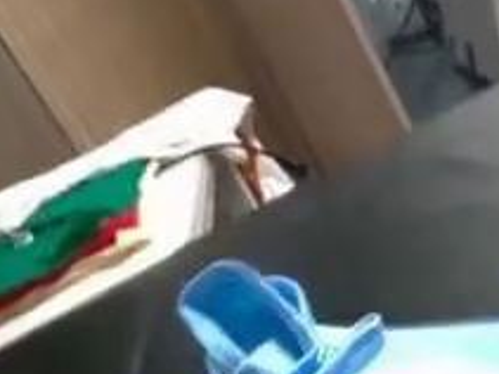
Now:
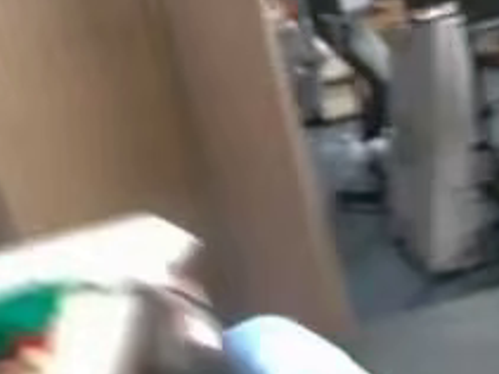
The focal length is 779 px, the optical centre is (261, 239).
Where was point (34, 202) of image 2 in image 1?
[84, 109]
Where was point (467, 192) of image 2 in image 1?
out of view
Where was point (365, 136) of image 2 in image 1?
out of view
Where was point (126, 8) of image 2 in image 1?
out of view
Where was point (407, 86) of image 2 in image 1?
out of view
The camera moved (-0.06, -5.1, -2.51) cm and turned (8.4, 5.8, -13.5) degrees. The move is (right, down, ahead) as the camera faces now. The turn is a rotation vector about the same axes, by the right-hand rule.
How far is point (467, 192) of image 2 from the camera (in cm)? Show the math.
Match in image 1: out of view, so can't triangulate
Depth: about 255.7 cm
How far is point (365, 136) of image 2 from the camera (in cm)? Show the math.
Match in image 1: out of view, so can't triangulate
Depth: about 391.9 cm
